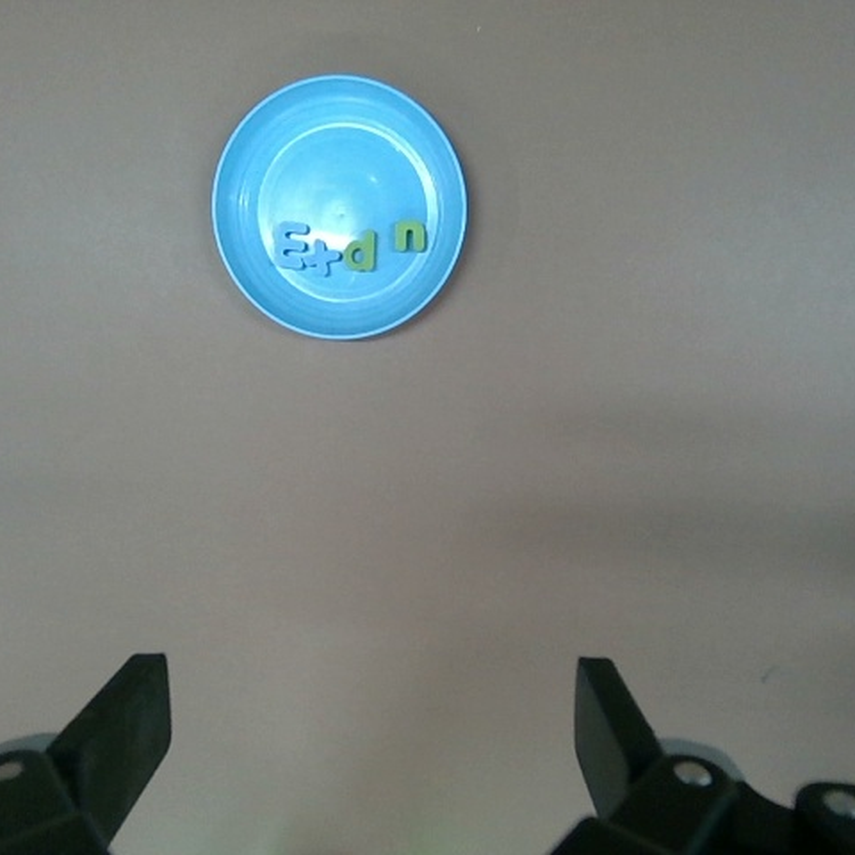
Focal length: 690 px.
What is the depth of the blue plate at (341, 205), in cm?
52.1
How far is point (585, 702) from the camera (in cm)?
14.2
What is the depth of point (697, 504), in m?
0.59
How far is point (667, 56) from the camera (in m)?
0.54
